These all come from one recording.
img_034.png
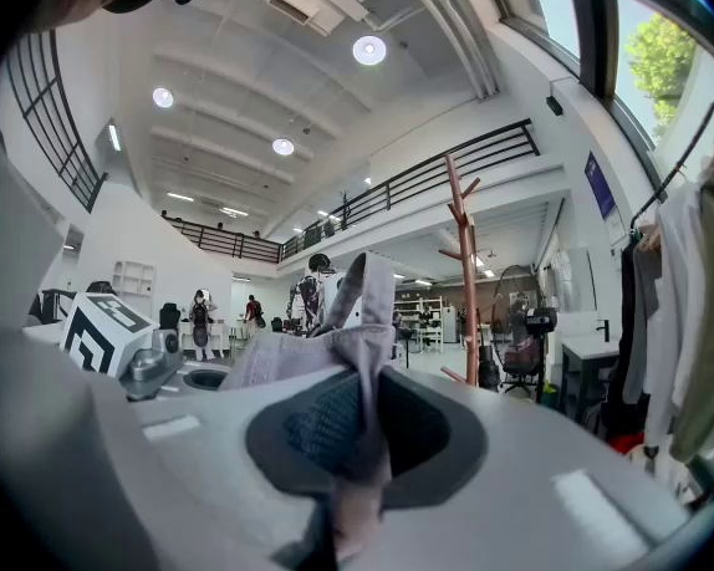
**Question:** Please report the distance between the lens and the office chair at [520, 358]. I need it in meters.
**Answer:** Approximately 2.3 m

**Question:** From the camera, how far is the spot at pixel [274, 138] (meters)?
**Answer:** Approximately 3.9 m

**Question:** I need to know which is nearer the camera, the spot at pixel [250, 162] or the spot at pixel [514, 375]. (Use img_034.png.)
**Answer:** The spot at pixel [514, 375]

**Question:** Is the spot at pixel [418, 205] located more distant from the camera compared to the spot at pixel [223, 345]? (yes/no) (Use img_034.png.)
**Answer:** No

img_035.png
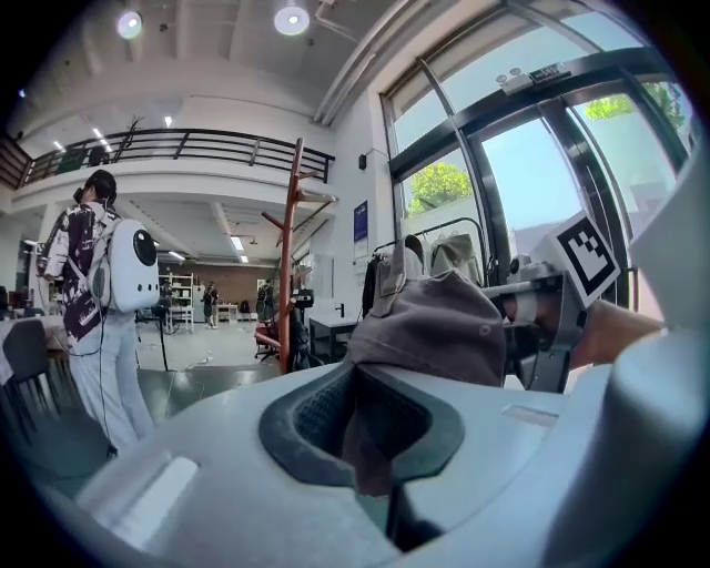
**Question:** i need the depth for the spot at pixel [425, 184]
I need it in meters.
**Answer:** Approximately 1.6 m

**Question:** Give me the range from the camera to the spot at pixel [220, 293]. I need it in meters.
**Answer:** Approximately 4.7 m

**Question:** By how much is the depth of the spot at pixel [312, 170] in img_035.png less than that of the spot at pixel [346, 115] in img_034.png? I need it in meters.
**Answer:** 1.0 m

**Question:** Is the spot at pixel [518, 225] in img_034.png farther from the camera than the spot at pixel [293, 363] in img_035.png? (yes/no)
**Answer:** Yes

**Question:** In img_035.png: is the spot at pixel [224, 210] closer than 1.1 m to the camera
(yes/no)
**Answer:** No

